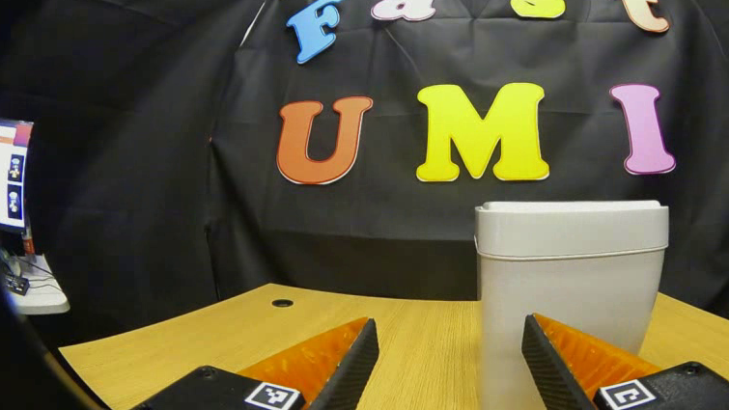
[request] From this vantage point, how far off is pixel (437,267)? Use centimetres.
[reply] roughly 79.6 centimetres
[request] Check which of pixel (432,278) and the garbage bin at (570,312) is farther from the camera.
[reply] pixel (432,278)
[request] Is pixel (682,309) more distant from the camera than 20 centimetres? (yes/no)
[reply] yes
